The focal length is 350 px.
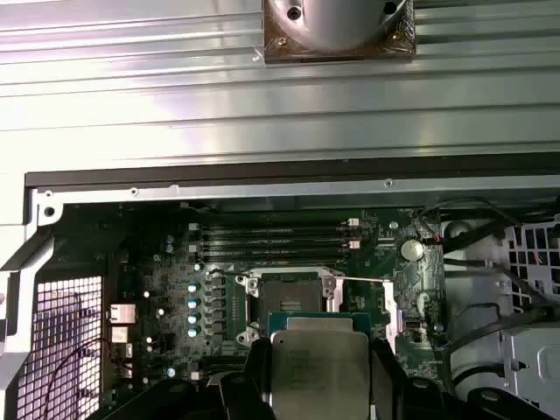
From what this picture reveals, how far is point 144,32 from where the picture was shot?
1.270 ft

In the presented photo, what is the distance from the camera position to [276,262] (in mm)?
328

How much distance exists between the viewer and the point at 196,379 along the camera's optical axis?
1.017 ft

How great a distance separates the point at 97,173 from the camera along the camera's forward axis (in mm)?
192

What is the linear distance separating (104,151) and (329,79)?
0.838 feet

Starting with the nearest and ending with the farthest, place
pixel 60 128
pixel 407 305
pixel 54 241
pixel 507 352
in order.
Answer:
pixel 54 241 < pixel 507 352 < pixel 407 305 < pixel 60 128

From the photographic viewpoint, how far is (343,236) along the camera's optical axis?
1.059ft

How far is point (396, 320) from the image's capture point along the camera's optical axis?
31.1 cm

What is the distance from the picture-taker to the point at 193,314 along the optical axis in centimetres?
32.7

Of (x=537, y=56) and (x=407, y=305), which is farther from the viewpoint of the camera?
(x=537, y=56)

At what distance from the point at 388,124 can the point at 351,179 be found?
0.204m

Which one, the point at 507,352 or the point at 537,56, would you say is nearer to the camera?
the point at 507,352

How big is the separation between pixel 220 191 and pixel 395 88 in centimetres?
26.0

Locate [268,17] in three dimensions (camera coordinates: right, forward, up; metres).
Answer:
(-0.011, 0.369, 0.214)

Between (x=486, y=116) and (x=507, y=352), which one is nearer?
(x=507, y=352)

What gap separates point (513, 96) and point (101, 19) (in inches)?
17.99

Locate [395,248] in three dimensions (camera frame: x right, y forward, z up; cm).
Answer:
(11.0, 32.3, -2.9)

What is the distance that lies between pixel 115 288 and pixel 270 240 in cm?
15.1

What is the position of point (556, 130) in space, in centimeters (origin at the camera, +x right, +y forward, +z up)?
(27.8, 34.3, 8.6)

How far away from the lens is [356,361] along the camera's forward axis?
0.146m

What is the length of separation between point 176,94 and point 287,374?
32.5 cm

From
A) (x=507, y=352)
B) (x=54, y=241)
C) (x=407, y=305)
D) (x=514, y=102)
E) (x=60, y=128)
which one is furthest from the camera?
(x=60, y=128)

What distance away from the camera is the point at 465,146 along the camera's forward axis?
347 mm
